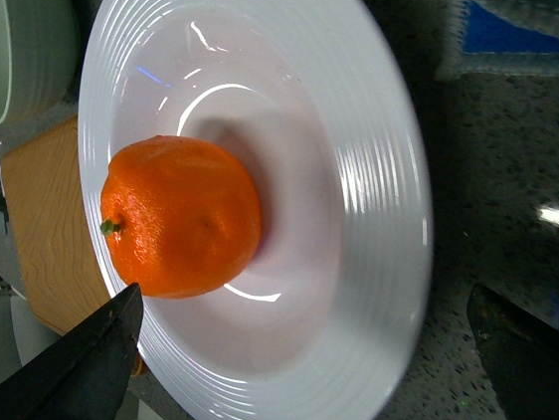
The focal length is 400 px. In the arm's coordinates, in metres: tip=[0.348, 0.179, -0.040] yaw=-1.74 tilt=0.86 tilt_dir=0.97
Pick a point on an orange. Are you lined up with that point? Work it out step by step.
Orange: at (180, 209)
Spot straight below the gripper: (356, 268)
Gap right in the picture ≈ -0.063 m
Gap up in the picture ≈ 0.011 m
Picture right, in the arm's axes = (cos(yaw), sin(yaw)) = (cos(-1.74), sin(-1.74)) = (-0.168, -0.986)
Picture up, in the arm's axes = (-sin(yaw), cos(yaw)) = (0.986, -0.168)
Move = gap right * picture right + gap up * picture up = -0.063 * (-0.168, -0.986) + 0.011 * (0.986, -0.168) = (0.021, 0.060) m
New position = tip + move = (0.348, 0.179) + (0.021, 0.060) = (0.369, 0.239) m
Length of the move = sqrt(0.021^2 + 0.060^2) = 0.064 m
Lined up (within 0.02 m)? 0.064 >= 0.02, so no
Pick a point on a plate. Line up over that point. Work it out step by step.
Plate: at (262, 60)
Spot straight below the gripper: (356, 268)
Gap right in the picture ≈ -0.052 m
Gap up in the picture ≈ 0.066 m
Picture right, in the arm's axes = (cos(yaw), sin(yaw)) = (cos(-1.74), sin(-1.74)) = (-0.168, -0.986)
Picture up, in the arm's axes = (-sin(yaw), cos(yaw)) = (0.986, -0.168)
Move = gap right * picture right + gap up * picture up = -0.052 * (-0.168, -0.986) + 0.066 * (0.986, -0.168) = (0.074, 0.040) m
New position = tip + move = (0.348, 0.179) + (0.074, 0.040) = (0.422, 0.219) m
Length of the move = sqrt(0.074^2 + 0.040^2) = 0.084 m
Lined up before the move (within 0.02 m)? 0.084 >= 0.02, so no
